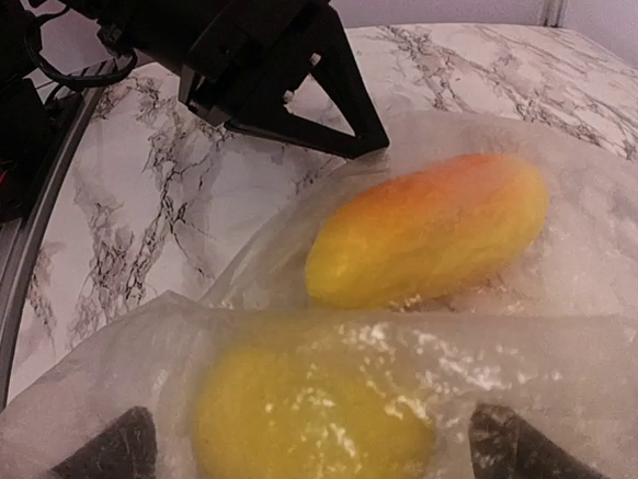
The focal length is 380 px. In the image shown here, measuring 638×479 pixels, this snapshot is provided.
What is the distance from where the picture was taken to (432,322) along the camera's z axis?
0.153m

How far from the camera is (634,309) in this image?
0.495 ft

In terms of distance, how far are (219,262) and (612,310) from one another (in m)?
0.207

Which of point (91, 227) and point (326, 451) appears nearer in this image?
point (326, 451)

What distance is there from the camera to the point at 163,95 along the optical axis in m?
0.325

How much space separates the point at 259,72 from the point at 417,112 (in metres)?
0.171

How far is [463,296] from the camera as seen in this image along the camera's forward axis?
166 mm

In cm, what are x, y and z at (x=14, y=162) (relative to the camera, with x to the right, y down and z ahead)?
(-26.6, -6.8, 25.1)

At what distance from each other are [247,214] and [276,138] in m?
0.062

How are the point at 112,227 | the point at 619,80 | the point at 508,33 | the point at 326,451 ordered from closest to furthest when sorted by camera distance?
the point at 326,451 < the point at 112,227 < the point at 619,80 < the point at 508,33

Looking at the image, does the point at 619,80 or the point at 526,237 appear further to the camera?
the point at 619,80

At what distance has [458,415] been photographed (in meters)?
0.129

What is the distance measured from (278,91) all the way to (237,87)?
18 millimetres

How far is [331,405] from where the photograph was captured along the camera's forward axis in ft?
0.302

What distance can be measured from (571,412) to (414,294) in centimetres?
9.1

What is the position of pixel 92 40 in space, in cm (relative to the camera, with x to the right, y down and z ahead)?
(-31.3, -27.9, 41.0)

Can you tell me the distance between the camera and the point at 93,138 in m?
0.287

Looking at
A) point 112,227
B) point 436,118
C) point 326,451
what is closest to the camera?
point 326,451

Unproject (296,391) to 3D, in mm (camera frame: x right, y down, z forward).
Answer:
(-6, 41, 95)

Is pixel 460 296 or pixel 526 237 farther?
pixel 460 296

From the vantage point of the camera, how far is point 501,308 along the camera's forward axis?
16.1cm

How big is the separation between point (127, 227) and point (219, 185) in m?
0.063

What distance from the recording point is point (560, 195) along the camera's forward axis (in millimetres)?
208
